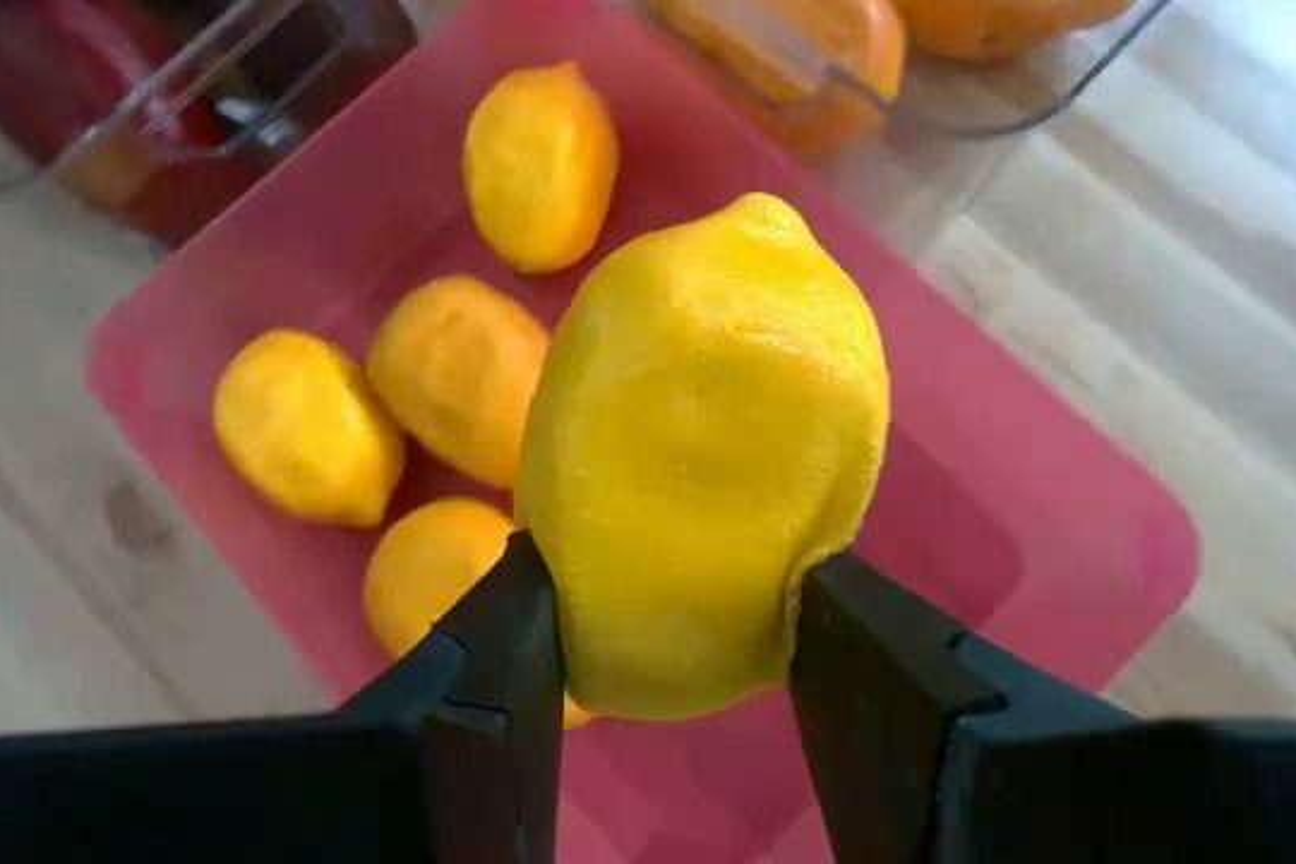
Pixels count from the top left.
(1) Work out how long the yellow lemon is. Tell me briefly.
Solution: About 6.9cm.
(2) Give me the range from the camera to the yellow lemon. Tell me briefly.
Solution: Around 9.0cm.
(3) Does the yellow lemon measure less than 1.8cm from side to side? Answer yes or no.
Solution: no
